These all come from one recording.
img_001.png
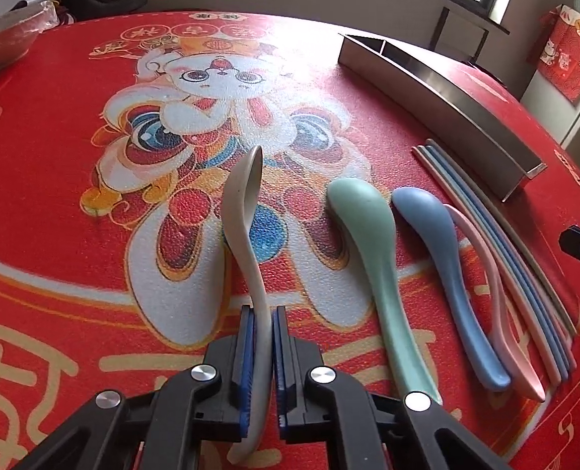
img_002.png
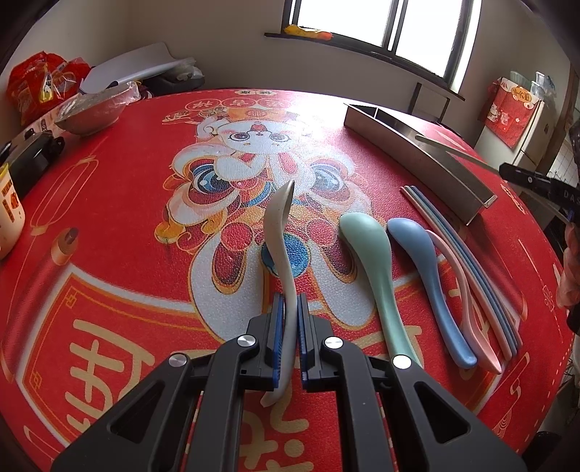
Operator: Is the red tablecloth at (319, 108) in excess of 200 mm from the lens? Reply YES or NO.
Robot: YES.
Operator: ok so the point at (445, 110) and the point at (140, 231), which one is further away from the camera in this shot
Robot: The point at (445, 110).
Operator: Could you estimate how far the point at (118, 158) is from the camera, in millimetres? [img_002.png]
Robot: Approximately 219 mm.
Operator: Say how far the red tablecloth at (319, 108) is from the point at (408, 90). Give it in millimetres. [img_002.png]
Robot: Approximately 1278 mm.
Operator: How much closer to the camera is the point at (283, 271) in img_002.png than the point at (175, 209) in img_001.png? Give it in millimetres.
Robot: 38 mm.
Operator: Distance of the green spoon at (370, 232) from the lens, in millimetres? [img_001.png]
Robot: Approximately 161 mm.
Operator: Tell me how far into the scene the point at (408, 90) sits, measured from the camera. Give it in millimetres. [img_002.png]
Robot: Approximately 1101 mm.
